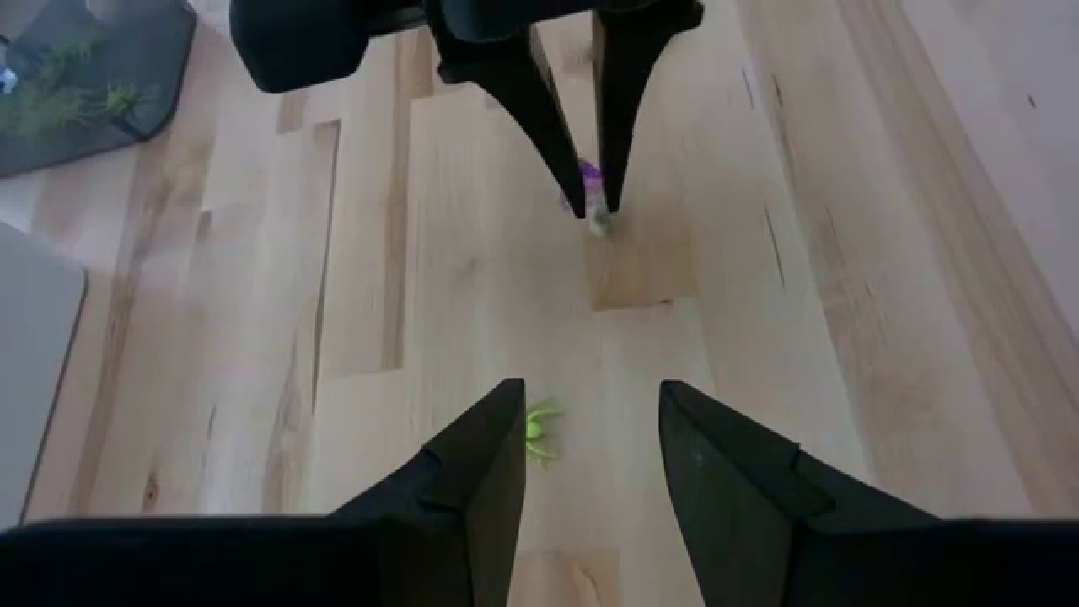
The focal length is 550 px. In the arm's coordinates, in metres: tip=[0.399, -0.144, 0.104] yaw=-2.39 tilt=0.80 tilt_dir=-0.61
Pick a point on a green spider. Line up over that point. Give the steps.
Green spider: at (545, 410)
Spot straight below the gripper: (632, 476)
Error right in the image: about -0.033 m
Error up in the image: about 0.027 m
Image right, in the arm's axes = (cos(yaw), sin(yaw)) = (cos(-2.39), sin(-2.39)) = (-0.731, -0.683)
Image up, in the arm's axes = (-sin(yaw), cos(yaw)) = (0.683, -0.731)
Move = error right * image right + error up * image up = -0.033 * (-0.731, -0.683) + 0.027 * (0.683, -0.731) = (0.043, 0.003) m
Goal = tip + move = (0.399, -0.144) + (0.043, 0.003) = (0.442, -0.141) m
Length of the move = sqrt(0.043^2 + 0.003^2) = 0.043 m
Lined up before moving (within 0.02 m)? 0.043 >= 0.02, so no
